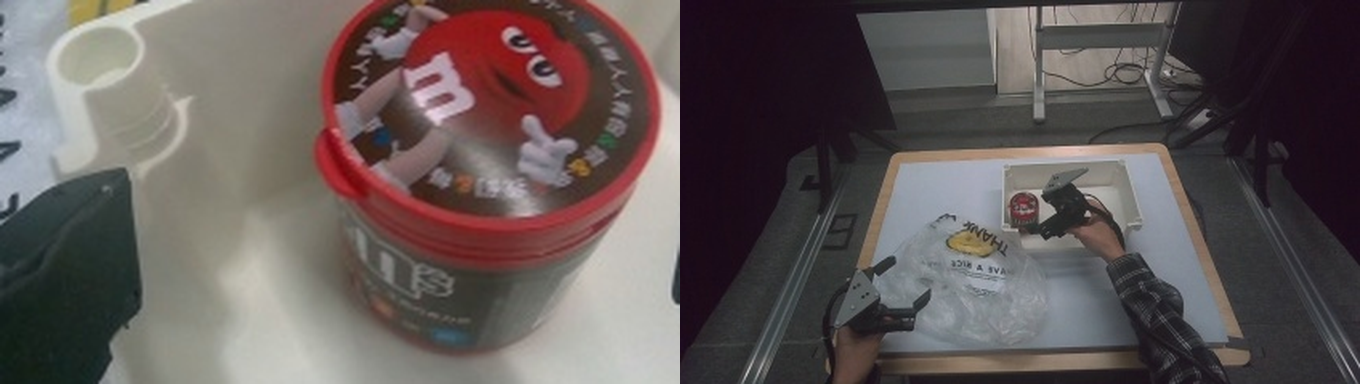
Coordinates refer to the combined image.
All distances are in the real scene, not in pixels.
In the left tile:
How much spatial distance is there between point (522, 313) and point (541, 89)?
5.2 cm

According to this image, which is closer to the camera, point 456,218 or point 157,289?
point 456,218

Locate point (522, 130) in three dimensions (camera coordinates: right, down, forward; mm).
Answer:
(32, -11, 105)

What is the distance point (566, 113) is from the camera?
0.106 meters

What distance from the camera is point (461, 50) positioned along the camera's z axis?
0.376 feet

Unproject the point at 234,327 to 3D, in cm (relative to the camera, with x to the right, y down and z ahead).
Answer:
(-2.9, 3.7, 16.6)

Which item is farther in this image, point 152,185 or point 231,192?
point 231,192

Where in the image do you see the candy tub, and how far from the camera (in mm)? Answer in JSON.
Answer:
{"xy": [487, 160], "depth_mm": 103}

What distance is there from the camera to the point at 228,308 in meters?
0.167

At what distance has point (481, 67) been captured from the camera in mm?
112

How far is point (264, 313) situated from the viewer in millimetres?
168

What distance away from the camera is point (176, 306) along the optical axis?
0.478 ft

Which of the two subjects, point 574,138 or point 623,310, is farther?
point 623,310

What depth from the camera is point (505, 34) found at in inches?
4.58

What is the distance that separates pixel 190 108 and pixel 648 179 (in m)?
0.140

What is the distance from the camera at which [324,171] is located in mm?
113

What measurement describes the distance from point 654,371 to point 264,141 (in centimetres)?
11.9
